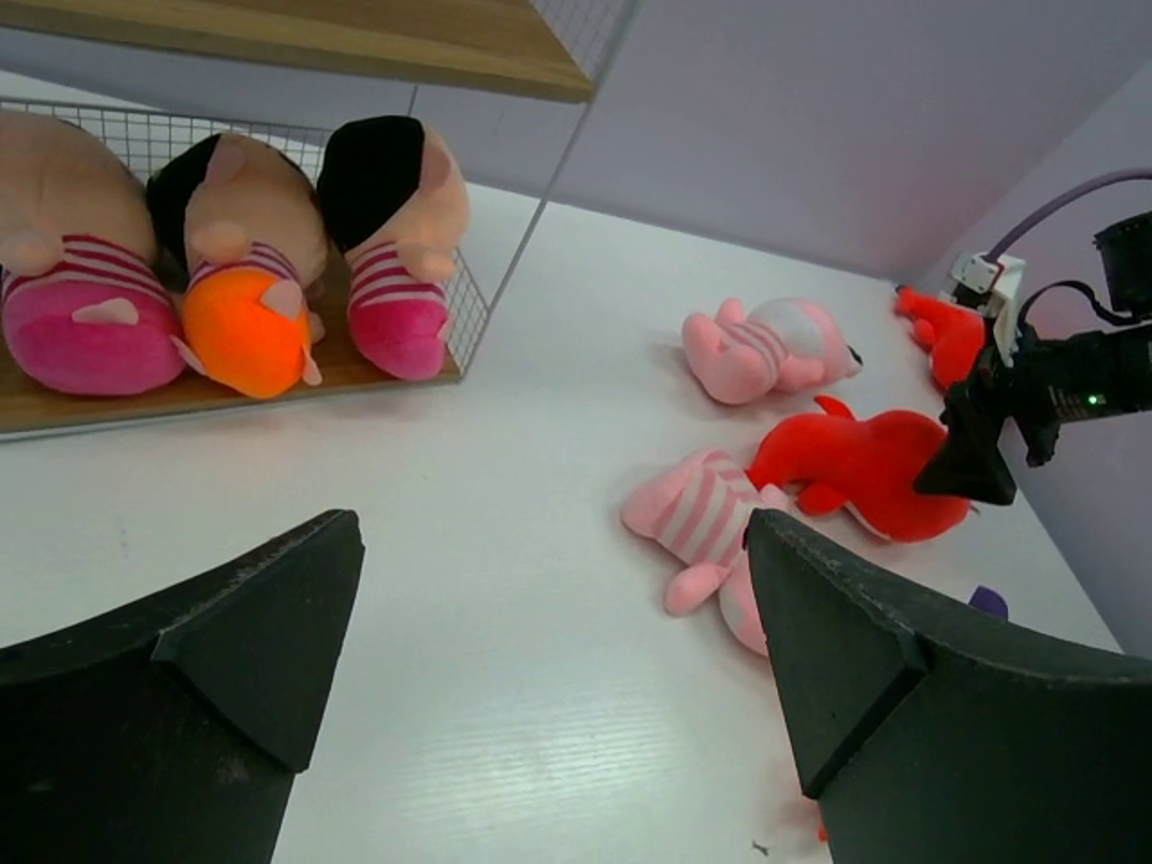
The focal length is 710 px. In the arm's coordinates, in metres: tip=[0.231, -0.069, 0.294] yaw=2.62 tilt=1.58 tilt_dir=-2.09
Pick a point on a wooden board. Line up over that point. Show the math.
Wooden board: pixel (494, 45)
Going straight down, the gripper lands at: (341, 808)
Error right in the picture ≈ -0.026 m, ignoring height (the point only appears right of the landing spot because of the viewpoint)
Error up in the picture ≈ 0.296 m
Picture right, in the arm's axes = (cos(yaw), sin(yaw)) = (cos(2.62), sin(2.62)) = (-0.867, 0.498)
Picture up, in the arm's axes = (-sin(yaw), cos(yaw)) = (-0.498, -0.867)
Move = error right · picture right + error up · picture up = -0.026 · (-0.867, 0.498) + 0.296 · (-0.498, -0.867) = (-0.125, -0.270) m
New position = tip + move = (0.231, -0.069) + (-0.125, -0.270) = (0.106, -0.339) m
Length of the move = √((-0.125)² + (-0.270)²) = 0.298 m
Lined up before the move (within 0.02 m)? 0.298 ≥ 0.02, so no
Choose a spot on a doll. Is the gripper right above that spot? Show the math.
Doll: pixel (90, 314)
Going straight down, the gripper lands at: (341, 808)
Error right in the picture ≈ -0.180 m
Error up in the picture ≈ 0.194 m
Picture right, in the arm's axes = (cos(yaw), sin(yaw)) = (cos(2.62), sin(2.62)) = (-0.867, 0.498)
Picture up, in the arm's axes = (-sin(yaw), cos(yaw)) = (-0.498, -0.867)
Move = error right · picture right + error up · picture up = -0.180 · (-0.867, 0.498) + 0.194 · (-0.498, -0.867) = (0.059, -0.258) m
New position = tip + move = (0.231, -0.069) + (0.059, -0.258) = (0.290, -0.327) m
Length of the move = √(0.059² + (-0.258)²) = 0.265 m
Lined up (within 0.02 m)? 0.265 ≥ 0.02, so no
